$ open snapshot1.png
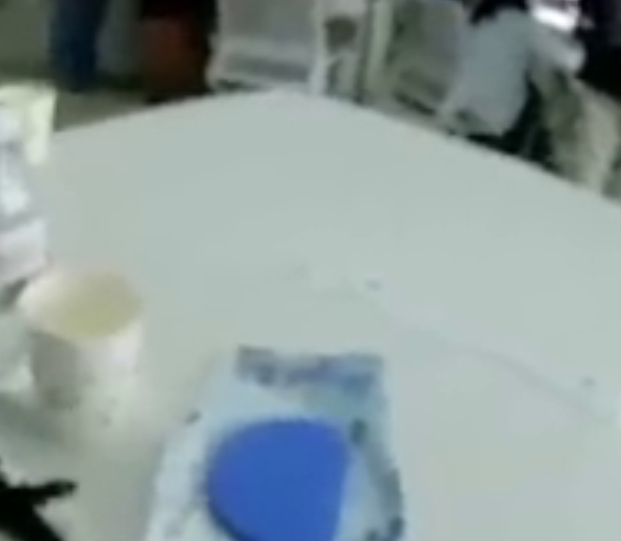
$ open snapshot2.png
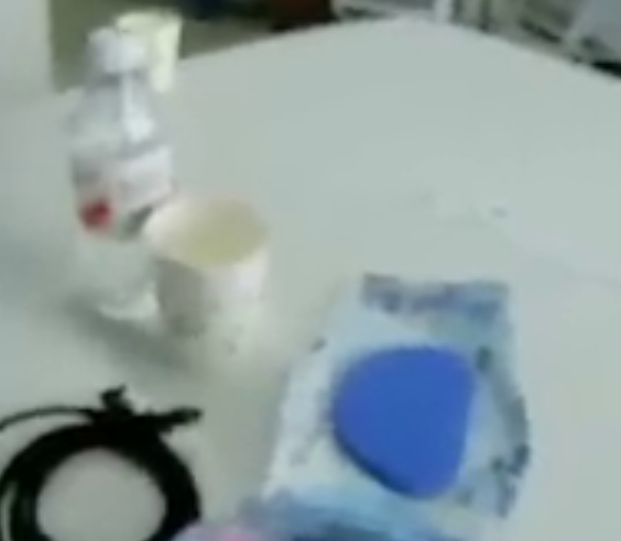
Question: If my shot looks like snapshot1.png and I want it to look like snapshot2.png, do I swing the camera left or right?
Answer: Left.

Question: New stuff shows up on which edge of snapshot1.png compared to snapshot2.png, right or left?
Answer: Right.

